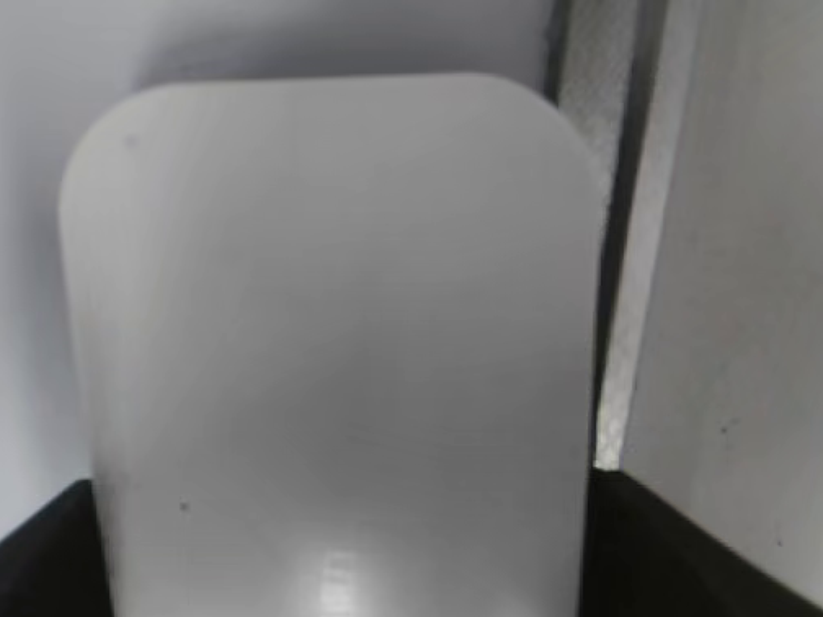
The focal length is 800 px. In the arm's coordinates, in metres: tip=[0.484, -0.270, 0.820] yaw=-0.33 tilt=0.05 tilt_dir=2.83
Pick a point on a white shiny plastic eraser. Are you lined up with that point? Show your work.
White shiny plastic eraser: at (332, 438)
Spot straight below the gripper: (345, 528)
Error right in the picture ≈ -0.001 m
Error up in the picture ≈ 0.025 m
Picture right, in the arm's axes = (cos(yaw), sin(yaw)) = (cos(-0.33), sin(-0.33)) = (0.946, -0.324)
Picture up, in the arm's axes = (-sin(yaw), cos(yaw)) = (0.324, 0.946)
Move = error right × picture right + error up × picture up = -0.001 × (0.946, -0.324) + 0.025 × (0.324, 0.946) = (0.007, 0.024) m
Target = tip + move = (0.484, -0.270) + (0.007, 0.024) = (0.491, -0.246) m
Distance to move = √(0.007² + 0.024²) = 0.025 m
Lined up (within 0.02 m)? 0.025 ≥ 0.02, so no
